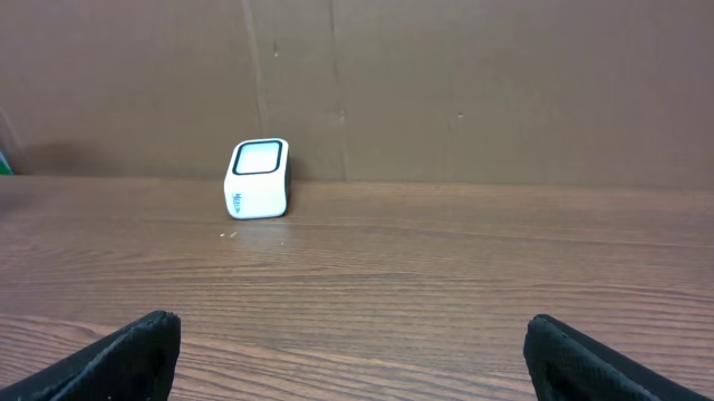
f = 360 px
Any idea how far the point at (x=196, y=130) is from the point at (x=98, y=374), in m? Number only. 0.686
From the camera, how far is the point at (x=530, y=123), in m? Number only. 0.547
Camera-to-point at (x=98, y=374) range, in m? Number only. 0.067
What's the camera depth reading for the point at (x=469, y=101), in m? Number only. 0.554
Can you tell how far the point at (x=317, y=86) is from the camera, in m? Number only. 0.595
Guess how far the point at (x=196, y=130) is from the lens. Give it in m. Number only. 0.685
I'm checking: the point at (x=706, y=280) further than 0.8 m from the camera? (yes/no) No.
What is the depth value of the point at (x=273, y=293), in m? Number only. 0.388
